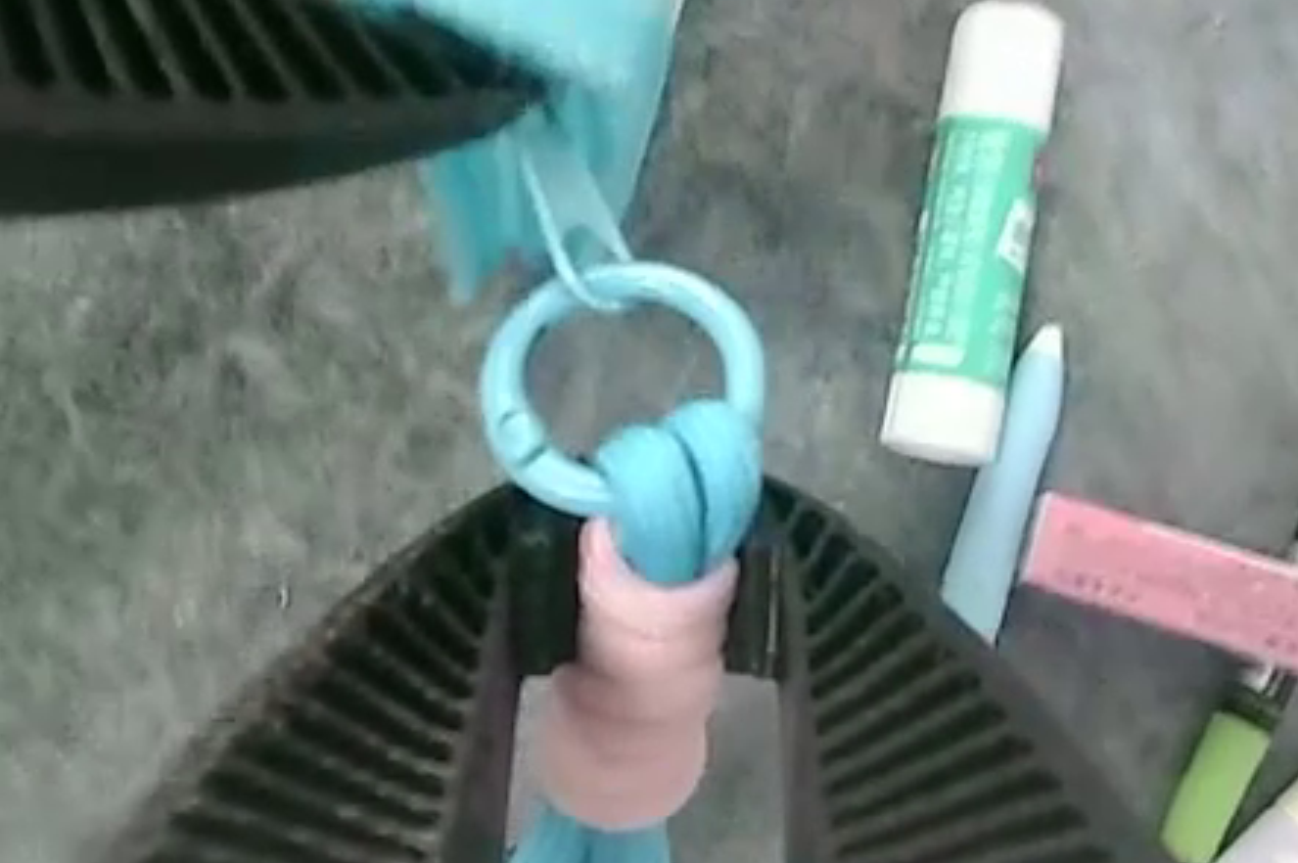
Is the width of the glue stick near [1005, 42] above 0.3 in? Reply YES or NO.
YES
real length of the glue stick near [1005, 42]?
3.3 in
